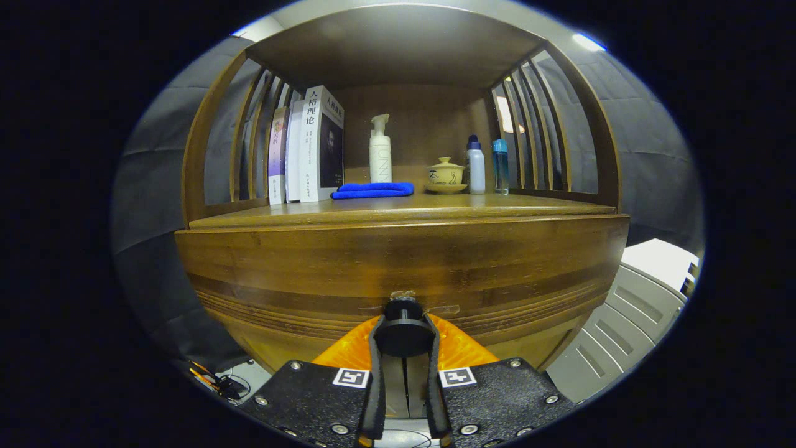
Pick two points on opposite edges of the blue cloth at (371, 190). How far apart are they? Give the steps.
True span ≈ 13.7 cm
Endpoints: (334, 192), (413, 188)
Span in the image = √((413 − 334)² + (192 − 188)²) = 79 px
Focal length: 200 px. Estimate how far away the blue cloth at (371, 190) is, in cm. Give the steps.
Depth = focal length × true span / span in the image = 200 × 13.7 / 79 = 34.7 cm
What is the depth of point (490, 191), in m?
0.449
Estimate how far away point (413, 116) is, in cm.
43.7
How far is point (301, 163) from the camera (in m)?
0.300
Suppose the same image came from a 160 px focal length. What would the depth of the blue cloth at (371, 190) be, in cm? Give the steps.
Depth = focal length × true span / span in the image = 160 × 13.7 / 79 = 27.7 cm
